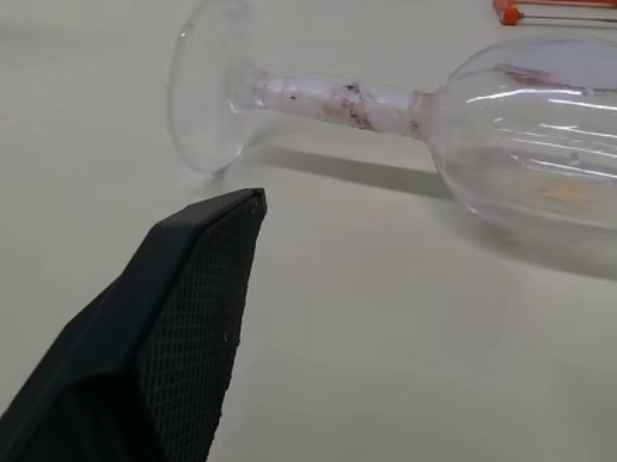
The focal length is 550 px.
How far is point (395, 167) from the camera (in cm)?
23.6
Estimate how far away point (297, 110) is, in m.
0.22
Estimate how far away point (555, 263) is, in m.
0.19
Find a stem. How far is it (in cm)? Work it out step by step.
Pixel: (356, 104)
Edge pixels: (325, 121), (332, 78)
Apparent size = sqrt((332 - 325)^2 + (121 - 78)^2) = 44 px
Real size ≈ 1.7 cm
Distance from the camera = focal length * real size / apparent size = 550 * 1.7 / 44 = 21.2 cm
